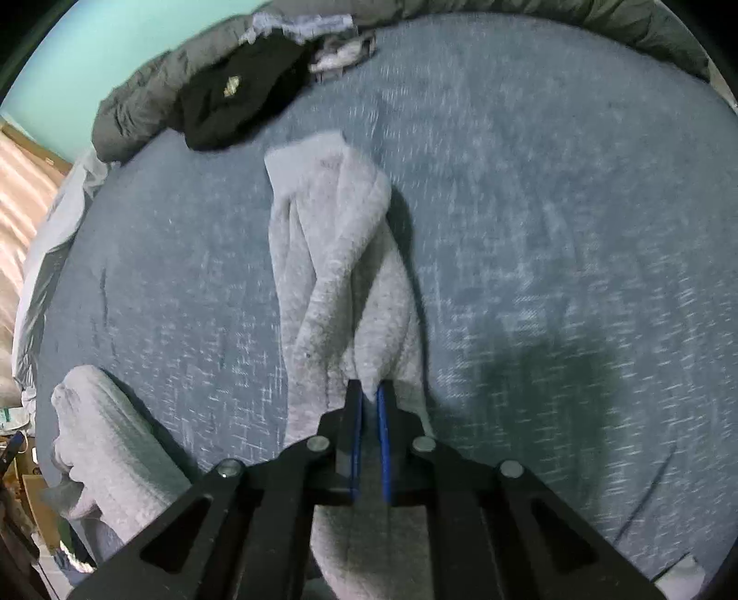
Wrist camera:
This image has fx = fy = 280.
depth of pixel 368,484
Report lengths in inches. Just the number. 4.6
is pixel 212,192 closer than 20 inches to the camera yes
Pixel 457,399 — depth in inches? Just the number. 5.3
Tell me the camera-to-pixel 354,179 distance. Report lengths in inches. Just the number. 6.0
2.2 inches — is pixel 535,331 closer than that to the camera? no
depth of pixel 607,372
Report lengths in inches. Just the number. 4.4
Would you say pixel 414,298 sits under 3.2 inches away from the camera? no
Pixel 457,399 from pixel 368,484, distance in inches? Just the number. 2.4
